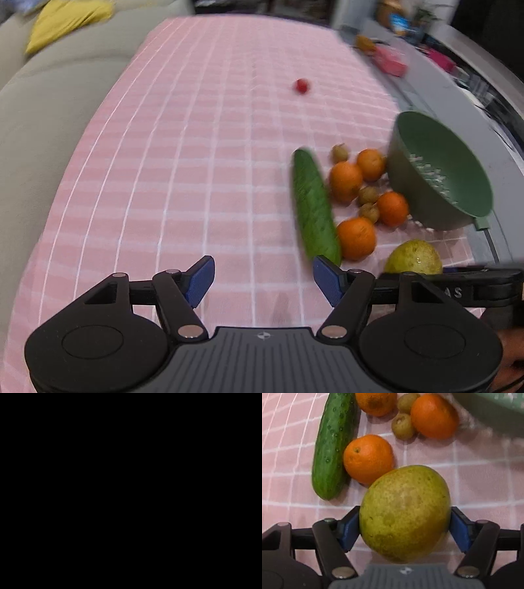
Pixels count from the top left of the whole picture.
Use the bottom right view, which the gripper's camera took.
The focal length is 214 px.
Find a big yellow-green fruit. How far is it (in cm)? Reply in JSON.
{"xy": [405, 513], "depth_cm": 10.6}
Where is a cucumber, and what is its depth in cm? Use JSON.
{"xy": [335, 434], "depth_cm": 20.0}
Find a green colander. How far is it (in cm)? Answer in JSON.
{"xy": [509, 417], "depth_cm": 12.1}
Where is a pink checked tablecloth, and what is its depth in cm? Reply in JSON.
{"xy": [509, 485], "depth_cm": 16.9}
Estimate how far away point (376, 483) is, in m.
0.124
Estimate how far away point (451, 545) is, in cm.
16.3
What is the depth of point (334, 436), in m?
0.199
